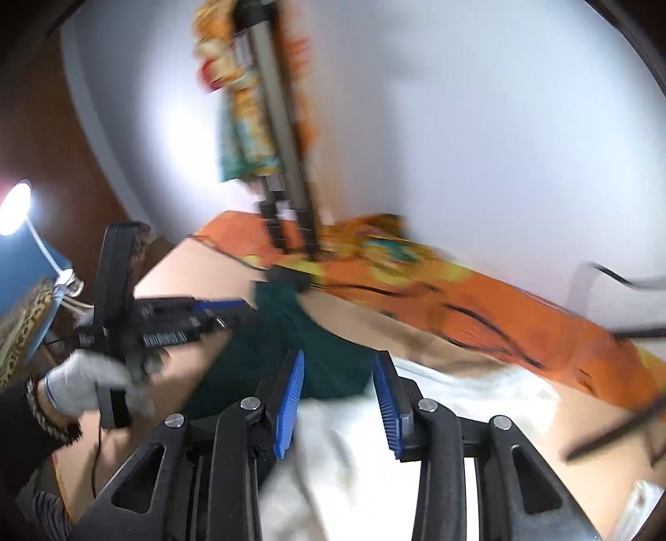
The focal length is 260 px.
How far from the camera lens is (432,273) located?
23.3 centimetres

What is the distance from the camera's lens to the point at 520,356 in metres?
0.167

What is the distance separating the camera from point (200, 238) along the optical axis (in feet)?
1.215

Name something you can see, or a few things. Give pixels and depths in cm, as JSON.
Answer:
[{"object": "green garment", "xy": [291, 333], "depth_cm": 21.7}, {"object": "white cloth", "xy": [458, 395], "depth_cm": 14.8}]

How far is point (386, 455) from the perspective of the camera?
5.32 inches

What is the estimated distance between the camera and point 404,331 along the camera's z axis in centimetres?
20.4

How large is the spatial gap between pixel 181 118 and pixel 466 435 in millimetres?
603

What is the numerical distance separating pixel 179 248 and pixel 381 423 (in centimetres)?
39.4

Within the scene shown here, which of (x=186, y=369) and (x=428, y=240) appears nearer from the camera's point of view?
(x=186, y=369)

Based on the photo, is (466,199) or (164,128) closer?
(466,199)

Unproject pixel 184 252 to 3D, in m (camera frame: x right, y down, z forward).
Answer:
(-0.243, -0.057, 0.353)

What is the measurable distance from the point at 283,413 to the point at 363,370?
0.384 feet

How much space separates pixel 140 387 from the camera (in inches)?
6.92

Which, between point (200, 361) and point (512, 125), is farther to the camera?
point (200, 361)

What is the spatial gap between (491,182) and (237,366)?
0.268 meters

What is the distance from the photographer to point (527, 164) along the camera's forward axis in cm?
14.5

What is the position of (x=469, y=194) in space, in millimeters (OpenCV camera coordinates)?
(116, -85, 203)

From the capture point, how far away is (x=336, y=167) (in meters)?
0.243
